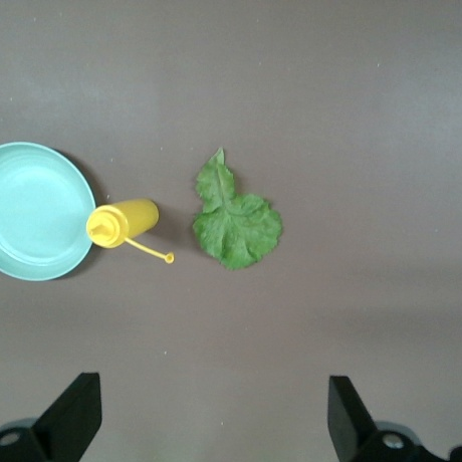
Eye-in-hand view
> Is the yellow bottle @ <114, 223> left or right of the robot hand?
Left.
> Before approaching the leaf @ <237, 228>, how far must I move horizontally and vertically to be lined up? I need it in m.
Right by 0.006 metres, then up by 0.034 metres.
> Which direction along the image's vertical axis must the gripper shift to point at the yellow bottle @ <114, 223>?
Up.
